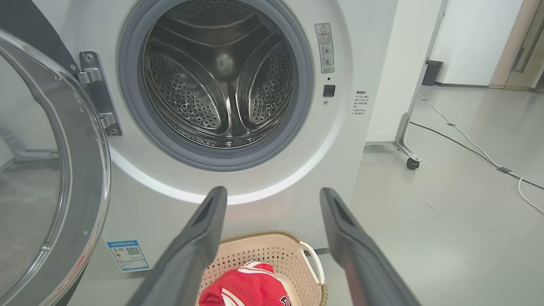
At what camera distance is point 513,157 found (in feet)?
4.23

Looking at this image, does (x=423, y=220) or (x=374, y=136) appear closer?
(x=423, y=220)

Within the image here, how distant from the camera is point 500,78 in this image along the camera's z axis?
119.82 inches

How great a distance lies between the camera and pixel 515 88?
10.242 feet

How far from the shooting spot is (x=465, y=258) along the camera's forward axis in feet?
2.13

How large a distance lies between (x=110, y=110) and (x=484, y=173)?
152.1cm

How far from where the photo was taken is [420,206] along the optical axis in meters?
0.87

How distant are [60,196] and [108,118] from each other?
0.528 ft

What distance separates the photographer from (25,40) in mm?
257

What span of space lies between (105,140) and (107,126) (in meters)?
0.15

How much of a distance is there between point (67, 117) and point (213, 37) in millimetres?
523

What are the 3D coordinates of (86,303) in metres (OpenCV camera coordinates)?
(-0.428, 0.347, 0.504)

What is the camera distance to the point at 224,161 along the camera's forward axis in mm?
478

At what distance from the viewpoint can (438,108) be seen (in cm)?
212.8

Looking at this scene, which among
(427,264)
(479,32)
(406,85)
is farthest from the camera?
(479,32)

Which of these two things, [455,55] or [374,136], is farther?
[455,55]

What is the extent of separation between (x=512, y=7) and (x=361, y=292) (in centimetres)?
420.0

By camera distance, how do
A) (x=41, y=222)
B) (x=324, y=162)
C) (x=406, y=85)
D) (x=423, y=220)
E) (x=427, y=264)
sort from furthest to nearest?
(x=406, y=85)
(x=423, y=220)
(x=427, y=264)
(x=324, y=162)
(x=41, y=222)

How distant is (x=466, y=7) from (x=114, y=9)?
3611mm

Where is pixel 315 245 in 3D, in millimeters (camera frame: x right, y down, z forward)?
(119, 255, 621)

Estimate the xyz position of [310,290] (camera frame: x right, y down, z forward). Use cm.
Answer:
(8.0, 28.4, 45.6)

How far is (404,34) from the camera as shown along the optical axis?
0.97m

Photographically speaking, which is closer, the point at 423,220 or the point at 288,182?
the point at 288,182
